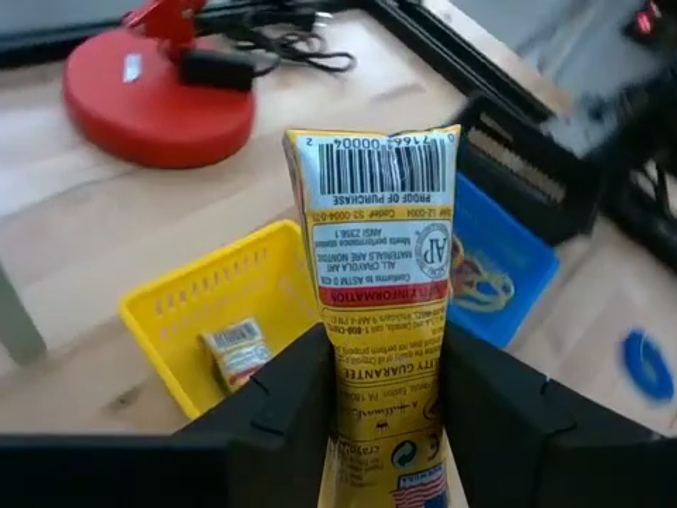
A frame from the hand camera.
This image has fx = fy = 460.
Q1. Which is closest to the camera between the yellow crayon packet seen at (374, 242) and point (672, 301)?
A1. the yellow crayon packet seen at (374, 242)

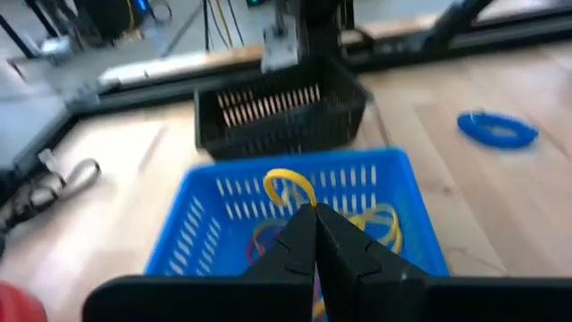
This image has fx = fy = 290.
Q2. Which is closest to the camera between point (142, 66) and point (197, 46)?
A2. point (142, 66)

